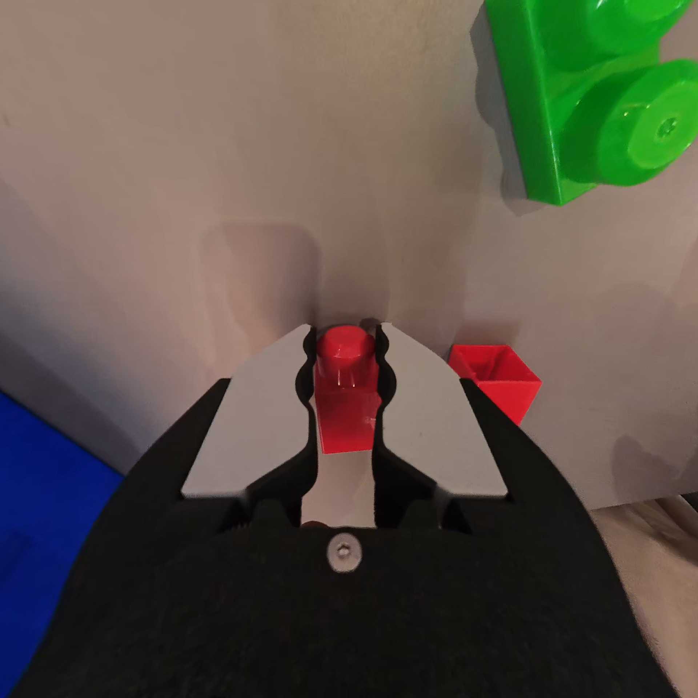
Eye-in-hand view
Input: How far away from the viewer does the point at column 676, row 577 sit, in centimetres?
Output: 26.3 cm
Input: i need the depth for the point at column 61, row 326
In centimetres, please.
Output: 13.6 cm
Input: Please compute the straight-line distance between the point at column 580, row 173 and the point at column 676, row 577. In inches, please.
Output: 15.1 in
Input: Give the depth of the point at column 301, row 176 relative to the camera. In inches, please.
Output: 4.3 in
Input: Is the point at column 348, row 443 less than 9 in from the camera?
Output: yep
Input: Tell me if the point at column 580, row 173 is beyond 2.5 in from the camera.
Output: yep
